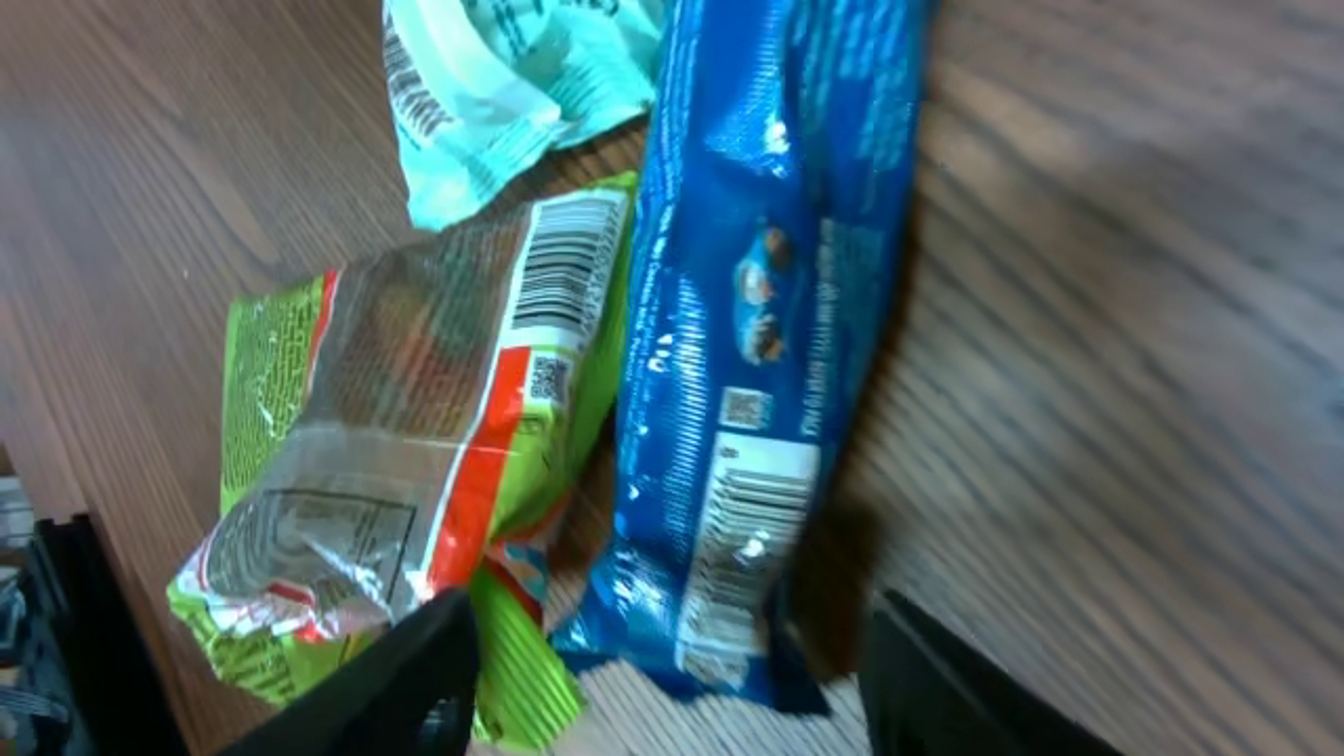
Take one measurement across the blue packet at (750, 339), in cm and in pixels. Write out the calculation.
Real span ≈ 4.1 cm
Endpoints: (629, 319), (869, 360)
Span in pixels = √((869 - 629)² + (360 - 319)²) = 243 px
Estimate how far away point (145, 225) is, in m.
0.300
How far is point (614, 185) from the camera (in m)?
0.153
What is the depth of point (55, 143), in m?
0.350
